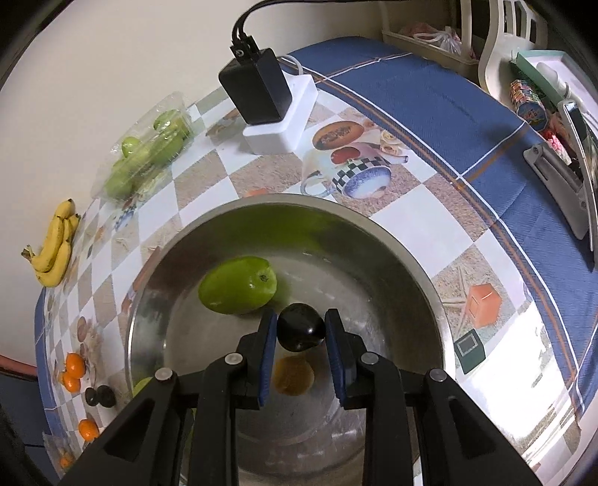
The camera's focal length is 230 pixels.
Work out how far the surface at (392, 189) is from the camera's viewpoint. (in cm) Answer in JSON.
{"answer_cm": 16.2}
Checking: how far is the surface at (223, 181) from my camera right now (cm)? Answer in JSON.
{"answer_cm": 21.6}
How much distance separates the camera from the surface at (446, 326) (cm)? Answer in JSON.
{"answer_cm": 9.4}
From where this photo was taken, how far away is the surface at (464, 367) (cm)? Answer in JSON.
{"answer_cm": 10.5}
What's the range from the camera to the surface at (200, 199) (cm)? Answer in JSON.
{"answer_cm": 21.6}
